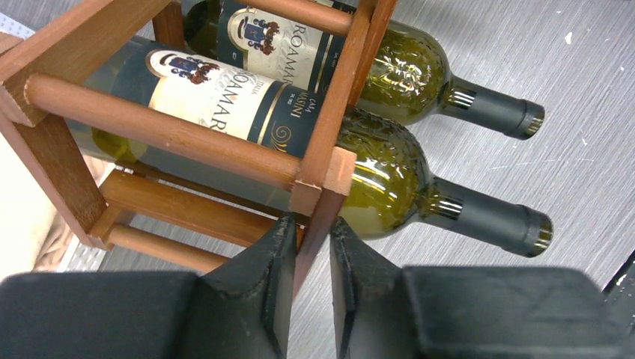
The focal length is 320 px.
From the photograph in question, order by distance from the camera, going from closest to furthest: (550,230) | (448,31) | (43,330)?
(43,330) → (550,230) → (448,31)

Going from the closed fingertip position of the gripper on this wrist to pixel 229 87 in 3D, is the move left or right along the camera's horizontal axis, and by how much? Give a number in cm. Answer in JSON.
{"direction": "left", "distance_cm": 4.0}

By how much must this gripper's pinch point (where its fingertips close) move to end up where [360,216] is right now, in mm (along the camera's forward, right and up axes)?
(19, 25, 0)

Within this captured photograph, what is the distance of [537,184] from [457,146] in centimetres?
9.5

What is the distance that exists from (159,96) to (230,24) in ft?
0.249

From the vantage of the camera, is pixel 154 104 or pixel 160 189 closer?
pixel 154 104

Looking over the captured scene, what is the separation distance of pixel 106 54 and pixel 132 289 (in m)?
0.144

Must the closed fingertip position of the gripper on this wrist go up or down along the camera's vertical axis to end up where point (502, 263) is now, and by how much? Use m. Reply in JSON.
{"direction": "down", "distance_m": 0.072}

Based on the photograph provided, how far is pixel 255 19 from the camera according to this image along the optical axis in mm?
195

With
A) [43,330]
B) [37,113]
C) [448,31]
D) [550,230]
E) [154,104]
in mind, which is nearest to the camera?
[43,330]

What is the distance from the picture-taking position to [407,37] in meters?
0.213

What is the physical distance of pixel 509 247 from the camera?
18.1 cm

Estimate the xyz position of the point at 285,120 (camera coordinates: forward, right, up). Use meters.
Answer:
(0.152, -0.015, 0.029)

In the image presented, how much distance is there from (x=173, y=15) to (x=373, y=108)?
0.440ft

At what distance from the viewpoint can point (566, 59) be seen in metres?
0.322

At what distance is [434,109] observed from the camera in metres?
0.231

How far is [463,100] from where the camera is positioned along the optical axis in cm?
23.1

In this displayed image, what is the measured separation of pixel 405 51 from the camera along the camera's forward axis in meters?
0.210

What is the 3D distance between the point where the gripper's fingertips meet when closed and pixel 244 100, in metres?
0.065

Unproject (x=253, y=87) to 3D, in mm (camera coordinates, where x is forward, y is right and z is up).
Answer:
(157, -31, 46)

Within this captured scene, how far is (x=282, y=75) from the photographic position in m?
0.205

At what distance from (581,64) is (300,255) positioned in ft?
1.183

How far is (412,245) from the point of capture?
0.350 metres

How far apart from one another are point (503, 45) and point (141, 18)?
324mm

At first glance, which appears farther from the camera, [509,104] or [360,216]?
[509,104]

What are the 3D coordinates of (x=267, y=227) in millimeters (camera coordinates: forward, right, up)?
(178, -27, -25)

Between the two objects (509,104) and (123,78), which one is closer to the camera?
(123,78)
